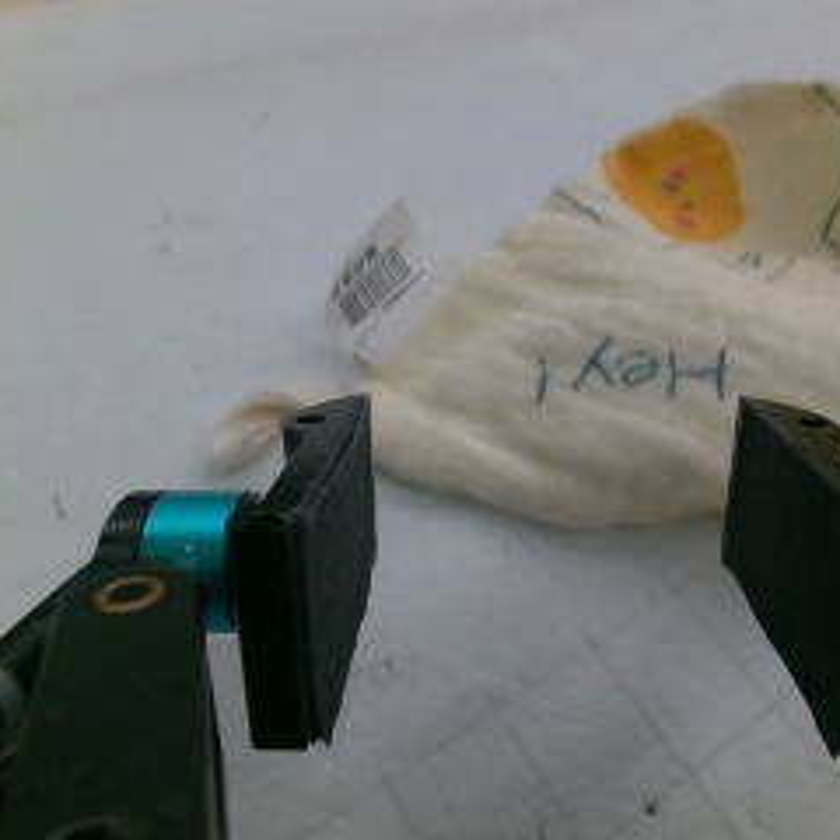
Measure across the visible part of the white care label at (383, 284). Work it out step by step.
Actual size ≈ 1.9 cm
Endpoints: (350, 256), (417, 313)
Apparent size = √((417 − 350)² + (313 − 256)²) = 88 px
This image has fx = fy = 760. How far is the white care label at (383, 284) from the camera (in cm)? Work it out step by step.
Depth = focal length × actual size ÷ apparent size = 760 × 1.9 ÷ 88 = 16.4 cm
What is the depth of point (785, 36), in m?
0.295
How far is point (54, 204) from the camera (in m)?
0.185
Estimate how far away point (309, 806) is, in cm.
10.9
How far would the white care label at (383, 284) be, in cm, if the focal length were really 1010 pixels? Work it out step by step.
Depth = focal length × actual size ÷ apparent size = 1010 × 1.9 ÷ 88 = 21.8 cm
